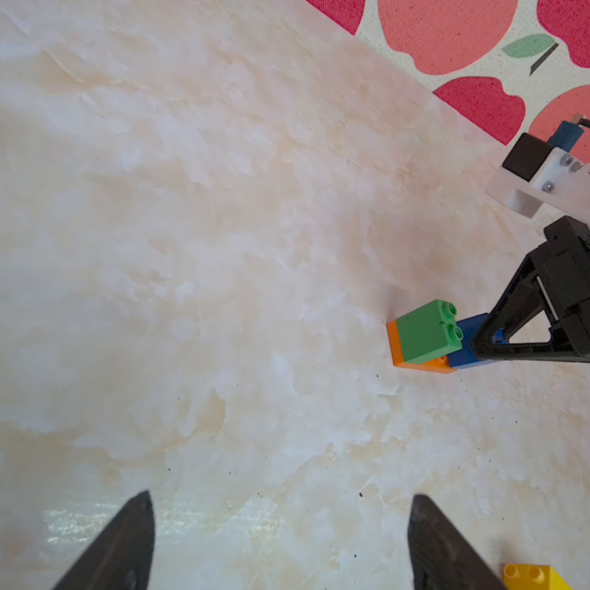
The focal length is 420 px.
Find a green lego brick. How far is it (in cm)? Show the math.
Pixel: (432, 334)
Opposite edges: (400, 342), (455, 321)
Span in pixels = √((455 − 400)² + (342 − 321)²) = 59 px
True span ≈ 4.0 cm
Depth = focal length × true span / span in pixels = 420 × 4.0 / 59 = 28.5 cm
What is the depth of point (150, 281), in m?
0.23
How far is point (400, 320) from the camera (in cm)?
31.0
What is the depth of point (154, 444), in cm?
19.3
